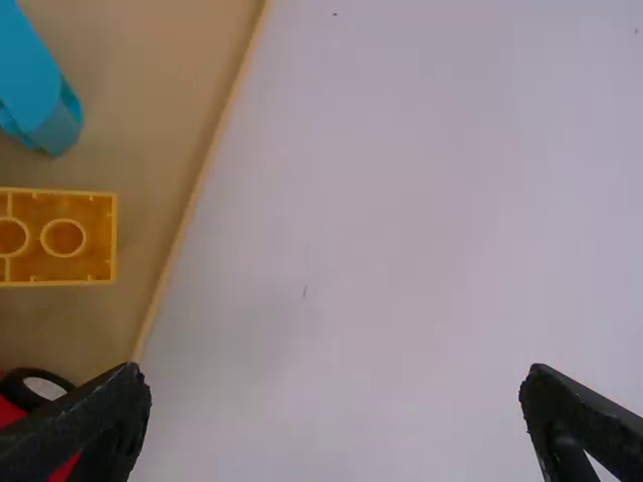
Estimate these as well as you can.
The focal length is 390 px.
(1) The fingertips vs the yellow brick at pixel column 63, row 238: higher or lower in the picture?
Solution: lower
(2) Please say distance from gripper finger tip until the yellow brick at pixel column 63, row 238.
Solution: ~10.5 centimetres
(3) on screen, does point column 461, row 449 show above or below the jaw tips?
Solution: below
